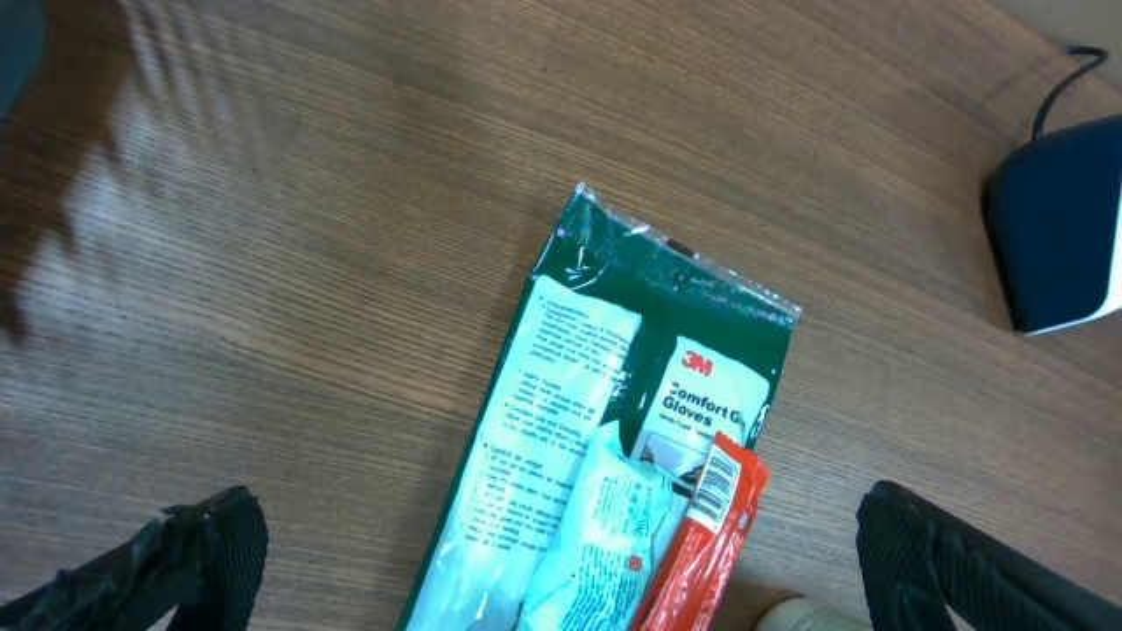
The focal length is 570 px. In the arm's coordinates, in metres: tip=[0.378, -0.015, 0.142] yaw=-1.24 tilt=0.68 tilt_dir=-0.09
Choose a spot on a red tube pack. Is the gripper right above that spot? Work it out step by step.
Red tube pack: at (698, 561)
Where the gripper would land: (443, 449)
Offset right in the image ≈ 0.092 m
Offset up in the image ≈ -0.040 m
Image right, in the arm's axes = (cos(yaw), sin(yaw)) = (cos(-1.24), sin(-1.24)) = (0.325, -0.946)
Image up, in the arm's axes = (-sin(yaw), cos(yaw)) = (0.946, 0.325)
Move = offset right × image right + offset up × image up = 0.092 × (0.325, -0.946) + (-0.040) × (0.946, 0.325) = (-0.008, -0.100) m
Target = tip + move = (0.378, -0.015) + (-0.008, -0.100) = (0.370, -0.115) m
Length of the move = √((-0.008)² + (-0.100)²) = 0.100 m
Lined up (within 0.02 m)? 0.100 ≥ 0.02, so no
